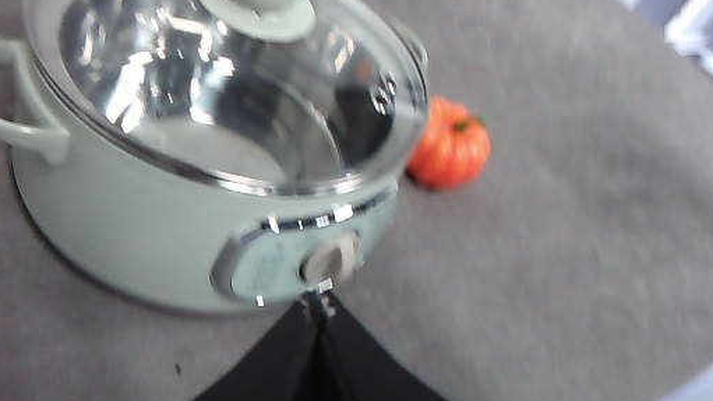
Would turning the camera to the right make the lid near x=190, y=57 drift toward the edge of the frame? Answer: Yes
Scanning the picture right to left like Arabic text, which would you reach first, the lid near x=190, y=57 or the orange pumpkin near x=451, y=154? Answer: The orange pumpkin
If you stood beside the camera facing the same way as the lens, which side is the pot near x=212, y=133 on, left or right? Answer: Left
